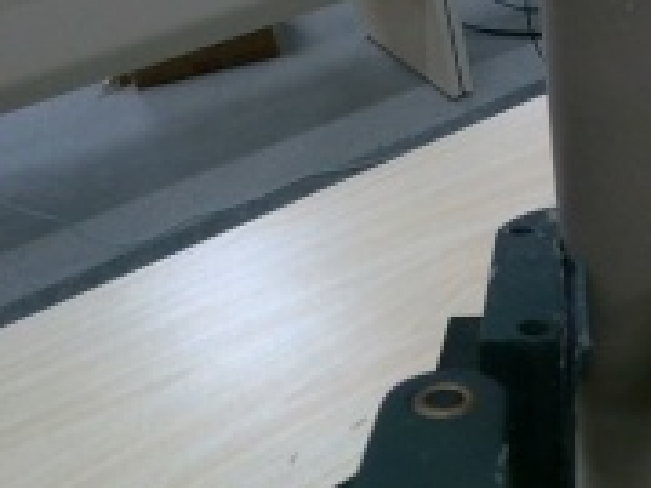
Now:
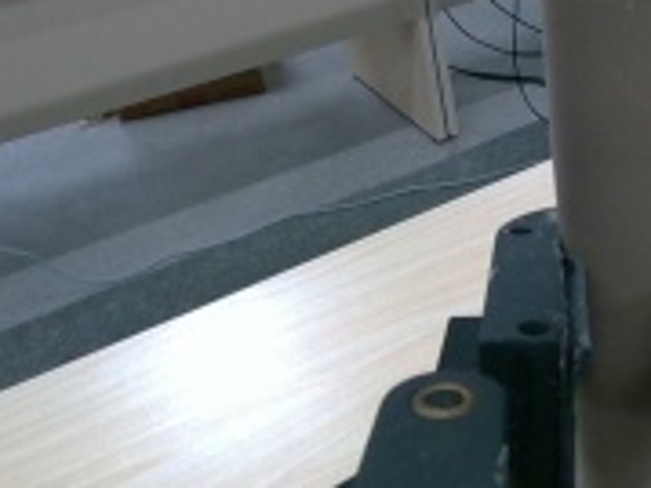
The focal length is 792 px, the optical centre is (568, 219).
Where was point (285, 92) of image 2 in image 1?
[298, 55]
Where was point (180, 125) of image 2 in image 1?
[195, 90]
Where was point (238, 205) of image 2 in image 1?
[256, 167]
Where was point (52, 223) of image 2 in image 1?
[75, 189]
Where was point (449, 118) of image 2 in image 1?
[463, 75]
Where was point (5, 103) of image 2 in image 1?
[23, 68]
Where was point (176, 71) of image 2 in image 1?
[189, 31]
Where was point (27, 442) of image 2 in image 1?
[60, 358]
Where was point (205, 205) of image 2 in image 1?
[224, 168]
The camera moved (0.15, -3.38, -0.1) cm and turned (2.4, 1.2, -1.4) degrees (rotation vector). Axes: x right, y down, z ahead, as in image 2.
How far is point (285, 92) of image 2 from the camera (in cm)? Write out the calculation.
Same point in image 1: (298, 55)
Lens distortion: small
With the camera's turn undone = (298, 55) rotated by (-2.4, -1.2, 1.4) degrees = (285, 82)
Disparity in y = 82 − 92 = -10 px
Pixels from centre = 82 − 219 = -137 px
Depth = (focal length × move down − pixels from centre × move ahead) / disparity = (792 × (-3.38) − (-137) × (-0.1)) / (-10) = (-2676.96 − 13.7) / (-10) = -2690.66 / (-10) = 269.1 cm
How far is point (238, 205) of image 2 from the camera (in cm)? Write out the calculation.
Same point in image 1: (256, 167)
Lens distortion: small
With the camera's turn undone = (256, 167) rotated by (-2.4, -1.2, 1.4) degrees = (238, 192)
Disparity in y = 192 − 205 = -13 px
Pixels from centre = 192 − 219 = -27 px
Depth = (focal length × move down − pixels from centre × move ahead) / disparity = (792 × (-3.38) − (-27) × (-0.1)) / (-13) = (-2676.96 − 2.7) / (-13) = -2679.66 / (-13) = 206.1 cm
